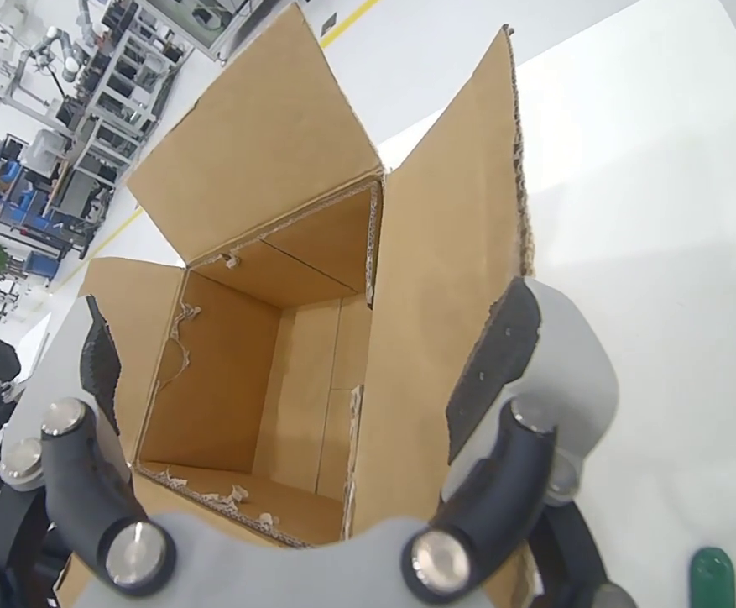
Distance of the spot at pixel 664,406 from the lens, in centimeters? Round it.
27 cm
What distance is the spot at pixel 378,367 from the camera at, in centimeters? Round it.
22 cm
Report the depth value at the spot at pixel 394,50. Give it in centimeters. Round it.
166 cm
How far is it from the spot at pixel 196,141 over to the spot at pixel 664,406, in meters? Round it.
0.40 m
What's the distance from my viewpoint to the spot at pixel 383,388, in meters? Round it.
0.21 m
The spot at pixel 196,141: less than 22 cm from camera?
no
